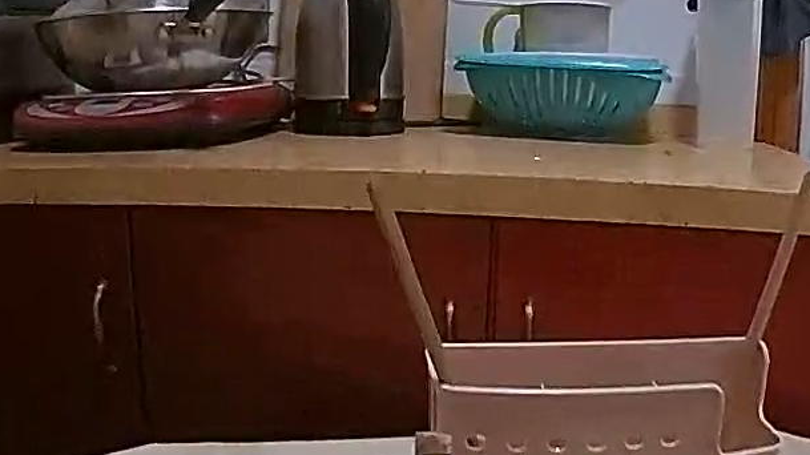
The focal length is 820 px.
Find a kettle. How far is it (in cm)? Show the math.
Pixel: (349, 40)
Opposite edges: (294, 46), (402, 46)
Apparent span = 402 - 294 = 108 px
Real span ≈ 14.1 cm
Distance from the camera = focal length × real span / apparent span = 820 × 14.1 / 108 = 107.1 cm
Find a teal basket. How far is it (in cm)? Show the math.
Pixel: (534, 93)
Opposite edges: (473, 93), (656, 97)
Apparent span = √((656 - 473)² + (97 - 93)²) = 183 px
Real span ≈ 23.8 cm
Distance from the camera = focal length × real span / apparent span = 820 × 23.8 / 183 = 106.6 cm
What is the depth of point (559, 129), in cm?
103.8
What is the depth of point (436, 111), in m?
1.202
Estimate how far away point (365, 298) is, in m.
0.781
